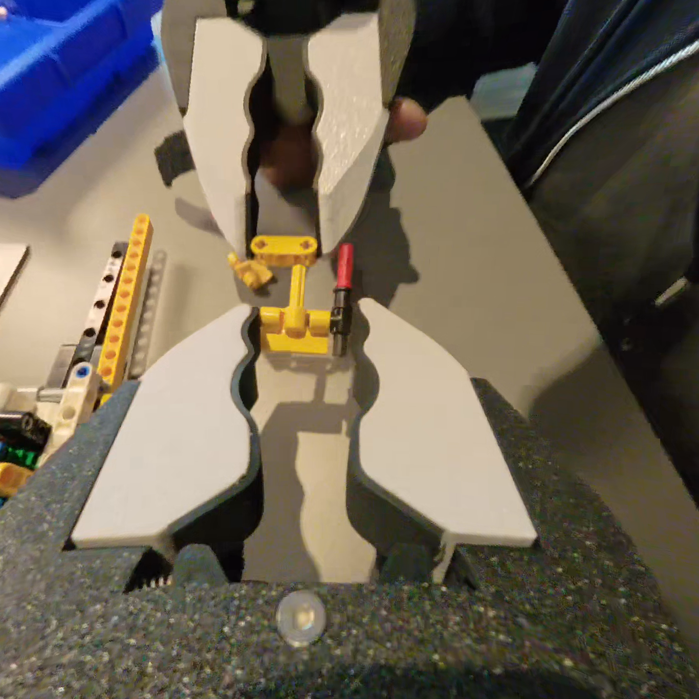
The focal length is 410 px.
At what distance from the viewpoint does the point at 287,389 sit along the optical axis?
190mm

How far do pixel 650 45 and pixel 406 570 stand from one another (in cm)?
23.5

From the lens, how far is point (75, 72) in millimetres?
252

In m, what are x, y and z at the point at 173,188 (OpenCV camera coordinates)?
(-0.114, -0.104, 0.251)

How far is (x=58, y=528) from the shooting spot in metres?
0.060

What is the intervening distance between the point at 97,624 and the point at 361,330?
8.5cm

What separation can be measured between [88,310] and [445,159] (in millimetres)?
240

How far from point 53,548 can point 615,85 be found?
263 mm

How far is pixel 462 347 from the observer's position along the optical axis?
0.209m

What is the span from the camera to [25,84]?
22.1cm

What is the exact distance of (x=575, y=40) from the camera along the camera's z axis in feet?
0.742

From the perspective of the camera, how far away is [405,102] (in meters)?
0.161

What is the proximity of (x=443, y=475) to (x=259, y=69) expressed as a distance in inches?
5.93

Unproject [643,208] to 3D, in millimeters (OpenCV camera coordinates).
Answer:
(131, -64, 200)

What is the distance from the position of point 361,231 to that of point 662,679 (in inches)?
8.70

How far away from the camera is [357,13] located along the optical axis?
151 millimetres

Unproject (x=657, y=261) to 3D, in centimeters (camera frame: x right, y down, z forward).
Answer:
(13.5, -4.0, 19.8)

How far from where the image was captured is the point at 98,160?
0.260 metres
